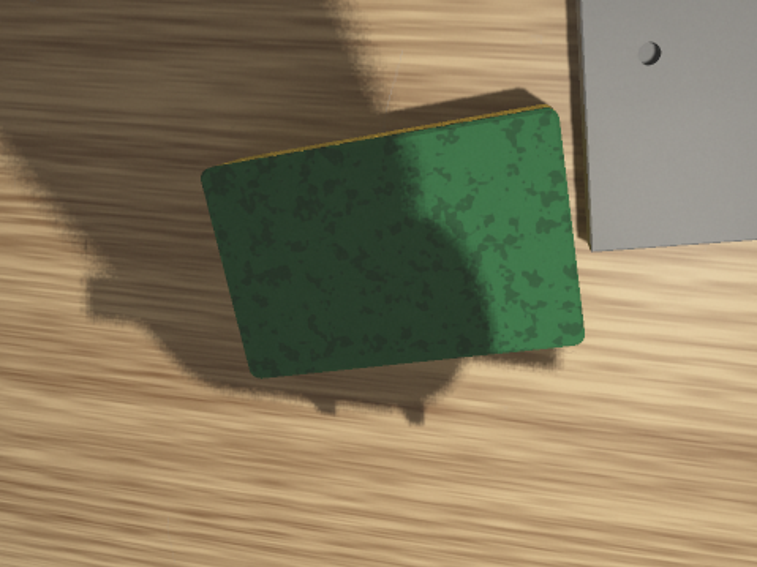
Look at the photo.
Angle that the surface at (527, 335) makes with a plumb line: 90 degrees
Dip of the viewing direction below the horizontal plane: 70 degrees
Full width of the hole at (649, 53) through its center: 6 mm
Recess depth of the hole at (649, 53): 4 mm
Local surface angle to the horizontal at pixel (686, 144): 0 degrees
